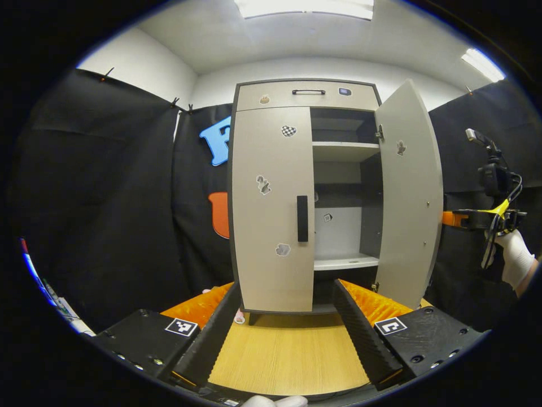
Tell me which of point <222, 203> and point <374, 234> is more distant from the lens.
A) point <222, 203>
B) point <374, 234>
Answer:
A
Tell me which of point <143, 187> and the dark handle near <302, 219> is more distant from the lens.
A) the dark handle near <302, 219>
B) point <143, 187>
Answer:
B
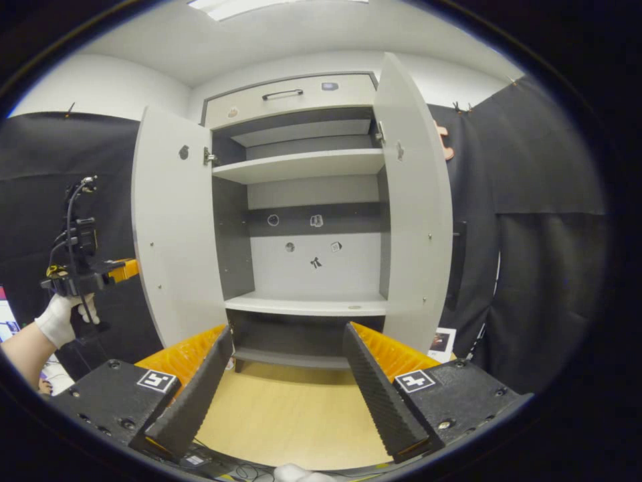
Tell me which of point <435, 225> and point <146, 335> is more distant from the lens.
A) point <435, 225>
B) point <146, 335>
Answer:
B
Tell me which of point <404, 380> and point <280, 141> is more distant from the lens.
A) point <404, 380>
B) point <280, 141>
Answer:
B
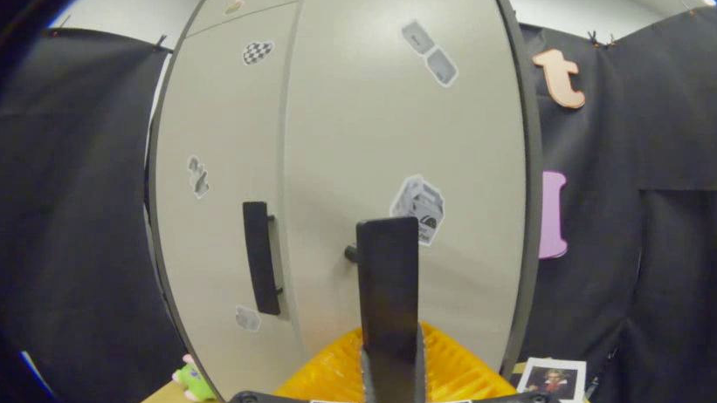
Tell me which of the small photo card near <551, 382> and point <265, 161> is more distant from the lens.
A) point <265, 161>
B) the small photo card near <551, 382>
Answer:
B
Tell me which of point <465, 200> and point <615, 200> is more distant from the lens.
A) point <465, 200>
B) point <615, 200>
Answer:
B
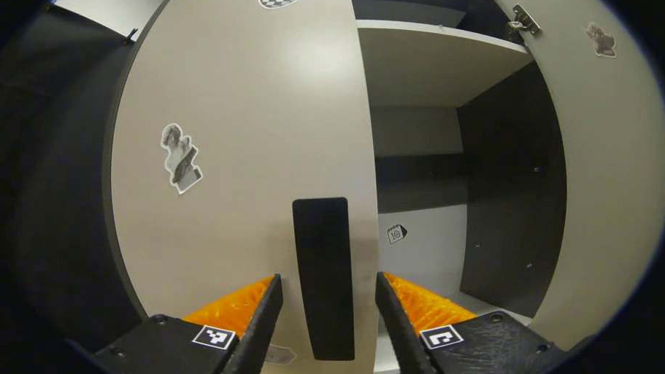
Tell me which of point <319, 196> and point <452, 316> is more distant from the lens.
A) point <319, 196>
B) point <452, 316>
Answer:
A
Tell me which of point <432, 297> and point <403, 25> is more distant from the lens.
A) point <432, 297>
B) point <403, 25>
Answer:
B
